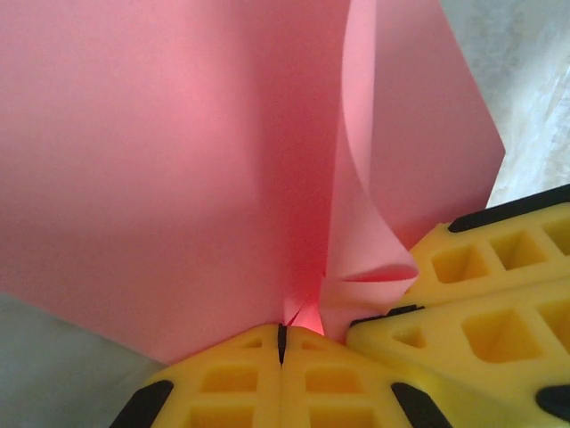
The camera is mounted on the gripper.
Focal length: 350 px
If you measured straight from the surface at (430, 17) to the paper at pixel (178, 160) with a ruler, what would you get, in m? 0.081
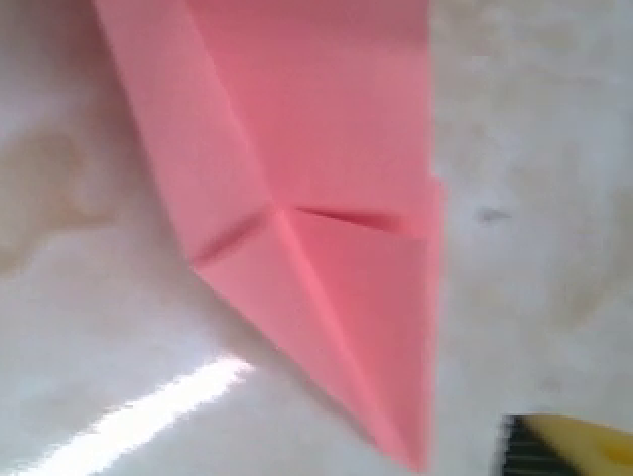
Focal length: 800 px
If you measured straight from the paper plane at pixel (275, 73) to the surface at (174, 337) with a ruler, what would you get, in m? 0.069
